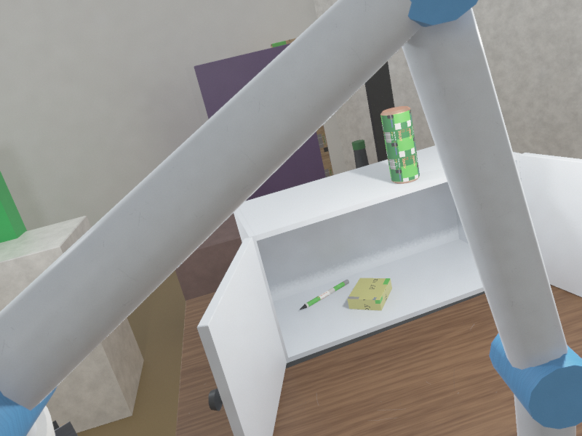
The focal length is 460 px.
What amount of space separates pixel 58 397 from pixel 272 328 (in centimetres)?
176.7

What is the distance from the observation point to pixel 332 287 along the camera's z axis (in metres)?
1.03

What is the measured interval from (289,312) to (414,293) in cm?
26.8

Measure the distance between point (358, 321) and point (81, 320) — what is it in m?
0.71

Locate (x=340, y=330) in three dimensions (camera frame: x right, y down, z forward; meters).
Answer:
(0.095, 0.219, 0.882)

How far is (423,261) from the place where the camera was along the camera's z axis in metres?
1.07

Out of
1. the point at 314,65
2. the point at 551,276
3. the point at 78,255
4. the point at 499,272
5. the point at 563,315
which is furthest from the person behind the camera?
the point at 551,276

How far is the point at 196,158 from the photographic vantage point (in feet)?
0.88

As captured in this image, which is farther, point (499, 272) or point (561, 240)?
point (561, 240)

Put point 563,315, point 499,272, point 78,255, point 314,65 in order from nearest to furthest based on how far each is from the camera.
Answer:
1. point 78,255
2. point 314,65
3. point 499,272
4. point 563,315

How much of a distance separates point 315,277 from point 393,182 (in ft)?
1.07

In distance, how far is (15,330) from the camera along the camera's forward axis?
0.804ft

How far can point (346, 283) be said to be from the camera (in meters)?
1.04

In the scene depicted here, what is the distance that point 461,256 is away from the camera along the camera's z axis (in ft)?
3.45

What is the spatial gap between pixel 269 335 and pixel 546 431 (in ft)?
1.40

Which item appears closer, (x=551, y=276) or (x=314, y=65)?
(x=314, y=65)

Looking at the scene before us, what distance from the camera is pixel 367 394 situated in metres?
0.72

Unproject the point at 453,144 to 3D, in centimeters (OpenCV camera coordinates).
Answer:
(12.5, -5.7, 35.1)

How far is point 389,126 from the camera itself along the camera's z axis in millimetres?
808

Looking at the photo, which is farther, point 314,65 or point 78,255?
point 314,65

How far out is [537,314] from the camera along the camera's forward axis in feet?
1.29

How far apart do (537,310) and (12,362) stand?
390 mm

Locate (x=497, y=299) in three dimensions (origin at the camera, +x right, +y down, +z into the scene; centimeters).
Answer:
(18.2, 7.2, 40.3)
